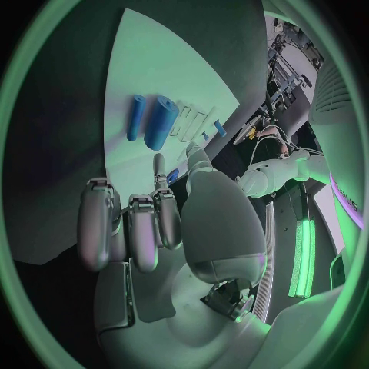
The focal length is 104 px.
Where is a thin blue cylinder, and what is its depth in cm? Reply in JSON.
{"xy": [135, 117], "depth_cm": 10.3}
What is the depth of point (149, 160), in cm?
22.8
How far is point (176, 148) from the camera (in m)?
0.27
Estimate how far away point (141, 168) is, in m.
0.23
